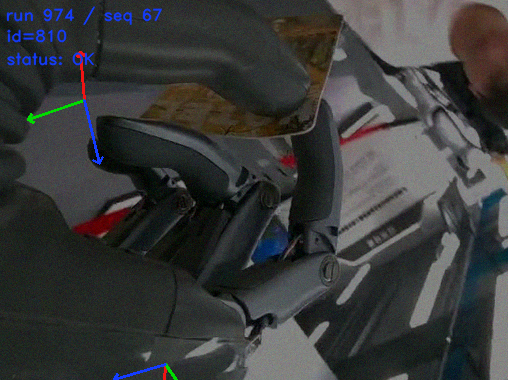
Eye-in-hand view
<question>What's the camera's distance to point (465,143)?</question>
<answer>1.73 m</answer>
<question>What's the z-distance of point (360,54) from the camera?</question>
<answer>3.36 m</answer>
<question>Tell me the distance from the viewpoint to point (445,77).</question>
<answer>1.77 m</answer>
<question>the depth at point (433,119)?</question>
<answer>1.77 m</answer>
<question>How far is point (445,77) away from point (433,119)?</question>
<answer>0.21 m</answer>
